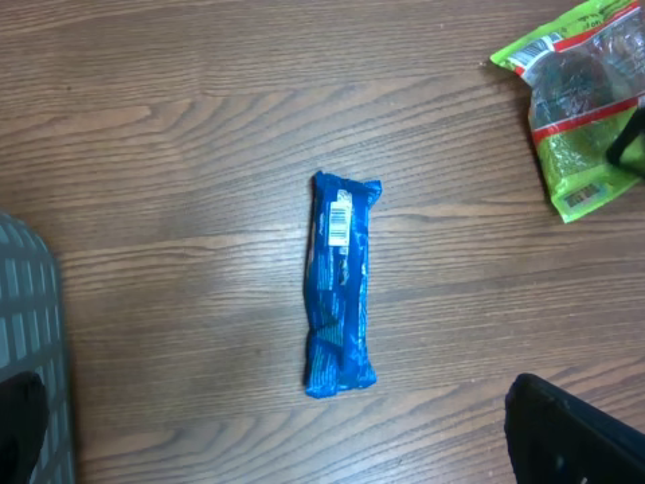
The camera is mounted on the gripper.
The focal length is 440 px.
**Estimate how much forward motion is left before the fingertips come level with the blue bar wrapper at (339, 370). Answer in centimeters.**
Roughly 21.2 cm.

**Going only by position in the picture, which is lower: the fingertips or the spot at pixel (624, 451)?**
The spot at pixel (624, 451).

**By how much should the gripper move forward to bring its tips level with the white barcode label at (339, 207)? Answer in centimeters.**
Roughly 27.4 cm.

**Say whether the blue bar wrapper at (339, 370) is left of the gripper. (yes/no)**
No.

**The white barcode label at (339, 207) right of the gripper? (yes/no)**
Yes.

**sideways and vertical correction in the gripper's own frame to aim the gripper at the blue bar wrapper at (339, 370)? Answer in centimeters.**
5.8 cm right, 18.5 cm down.

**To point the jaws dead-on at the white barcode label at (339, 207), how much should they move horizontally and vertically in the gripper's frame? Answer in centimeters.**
5.8 cm right, 6.3 cm down.

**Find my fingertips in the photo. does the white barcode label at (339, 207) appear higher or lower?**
Higher.

